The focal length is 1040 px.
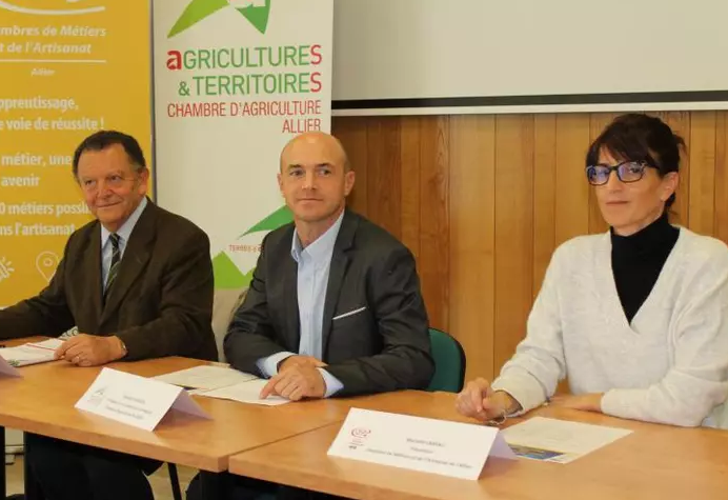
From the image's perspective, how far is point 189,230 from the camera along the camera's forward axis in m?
3.26

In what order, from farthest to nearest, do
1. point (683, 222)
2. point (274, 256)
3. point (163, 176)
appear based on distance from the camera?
point (163, 176) > point (683, 222) > point (274, 256)

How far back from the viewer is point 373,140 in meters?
4.63

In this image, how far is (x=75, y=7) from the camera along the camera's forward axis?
450 centimetres

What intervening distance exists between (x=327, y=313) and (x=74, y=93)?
2241 mm

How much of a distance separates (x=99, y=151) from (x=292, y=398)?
1283 millimetres

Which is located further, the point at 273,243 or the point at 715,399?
the point at 273,243

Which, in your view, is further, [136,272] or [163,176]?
[163,176]

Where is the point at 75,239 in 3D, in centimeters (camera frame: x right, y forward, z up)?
(-95, 342, 3)

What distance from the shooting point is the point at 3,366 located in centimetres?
276

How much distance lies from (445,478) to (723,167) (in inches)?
98.5

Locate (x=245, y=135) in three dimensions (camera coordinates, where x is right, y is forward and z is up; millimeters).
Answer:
(-515, 4538, 499)

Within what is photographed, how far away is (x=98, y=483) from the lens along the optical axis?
2.80 metres

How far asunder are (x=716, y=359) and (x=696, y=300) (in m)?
0.13

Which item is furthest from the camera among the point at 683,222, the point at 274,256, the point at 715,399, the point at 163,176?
the point at 163,176

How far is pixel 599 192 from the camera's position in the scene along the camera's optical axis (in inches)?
95.6

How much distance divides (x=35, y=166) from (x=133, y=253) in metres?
1.51

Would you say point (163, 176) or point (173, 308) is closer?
point (173, 308)

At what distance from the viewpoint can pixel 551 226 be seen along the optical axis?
4242 mm

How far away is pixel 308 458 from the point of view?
191cm

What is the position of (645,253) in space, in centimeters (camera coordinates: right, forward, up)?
(64, 239, -1)

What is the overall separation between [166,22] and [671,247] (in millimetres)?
2947

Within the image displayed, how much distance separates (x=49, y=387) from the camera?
8.50 ft
